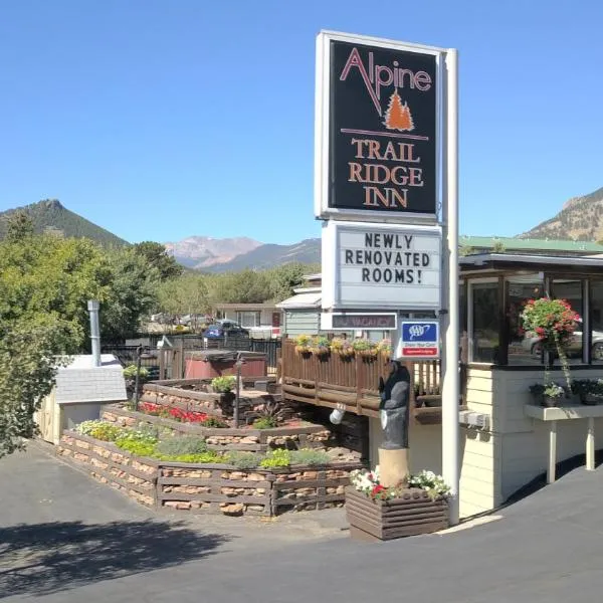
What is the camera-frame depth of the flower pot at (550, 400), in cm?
1234.4
